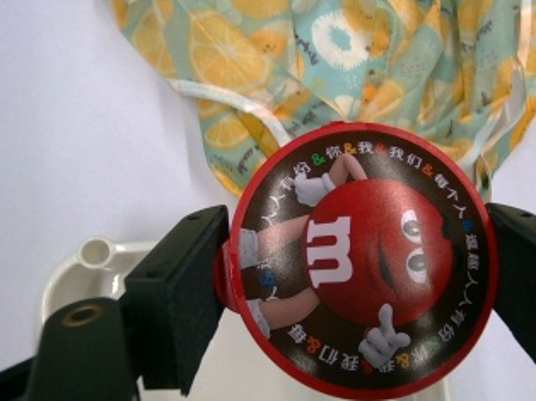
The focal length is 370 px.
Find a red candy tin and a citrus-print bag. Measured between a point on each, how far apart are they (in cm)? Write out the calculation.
Red candy tin: pixel (364, 268), depth ≈ 8.3 cm
Citrus-print bag: pixel (347, 55), depth ≈ 27.3 cm
Offset in the image plane ≈ 12.3 cm
Depth offset = 27.3 − 8.3 = 19.0 cm
Distance = √(offset in the image plane² + depth offset²) = √(12.3² + 19.0²) = 22.6 cm
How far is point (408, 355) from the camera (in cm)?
8.2
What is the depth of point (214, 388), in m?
0.22
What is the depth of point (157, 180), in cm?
23.3
